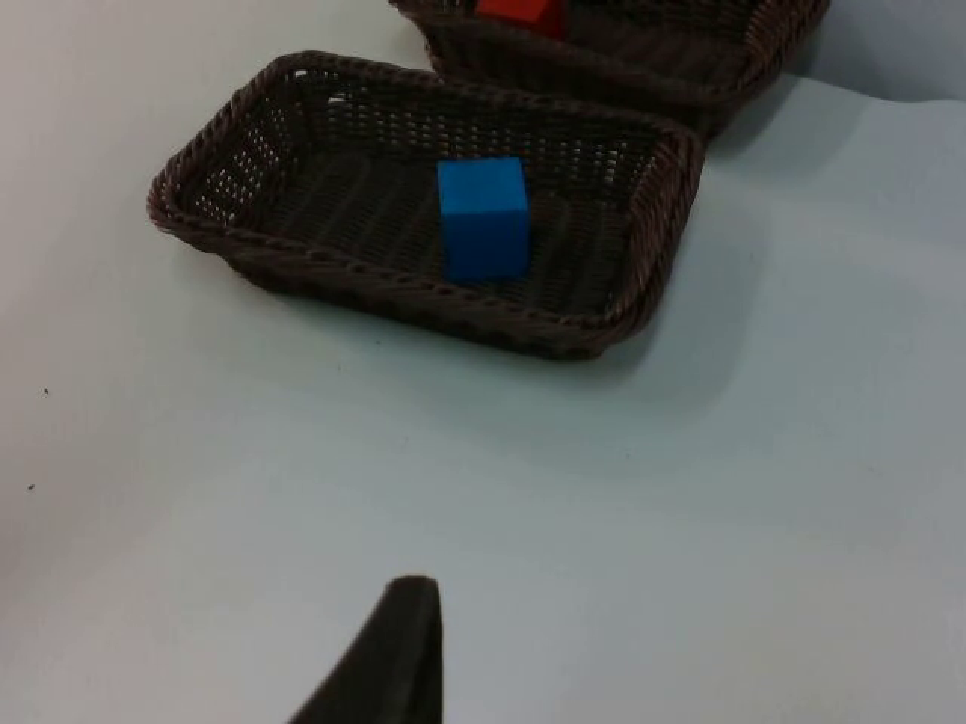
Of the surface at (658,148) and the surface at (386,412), the surface at (658,148) is higher.
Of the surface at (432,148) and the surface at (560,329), the surface at (432,148) is lower.
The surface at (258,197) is 19 mm above the table.
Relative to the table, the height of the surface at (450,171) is 63 mm.
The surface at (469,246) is 36 mm above the table.
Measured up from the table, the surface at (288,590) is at 0 mm.
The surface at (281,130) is 33 mm above the table.
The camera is 379 mm above the table.
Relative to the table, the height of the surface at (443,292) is 48 mm.
